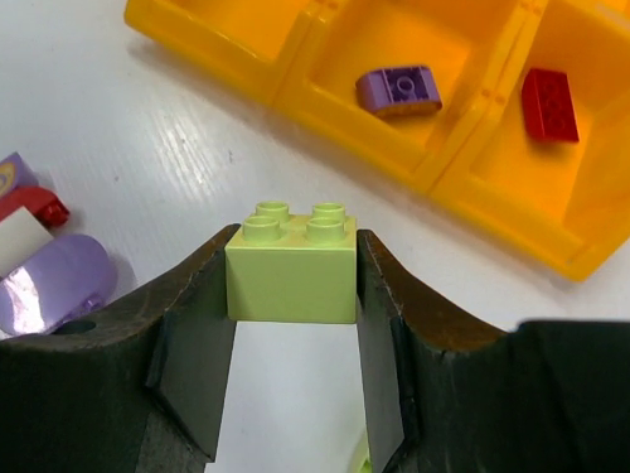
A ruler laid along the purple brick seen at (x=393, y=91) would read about 5.9 centimetres.
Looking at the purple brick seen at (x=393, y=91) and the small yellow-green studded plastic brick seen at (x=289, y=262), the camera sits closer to the small yellow-green studded plastic brick.
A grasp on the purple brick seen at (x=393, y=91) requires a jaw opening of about 3.6 centimetres.
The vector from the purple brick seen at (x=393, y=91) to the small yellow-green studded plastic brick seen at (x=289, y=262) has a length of 27.5 centimetres.
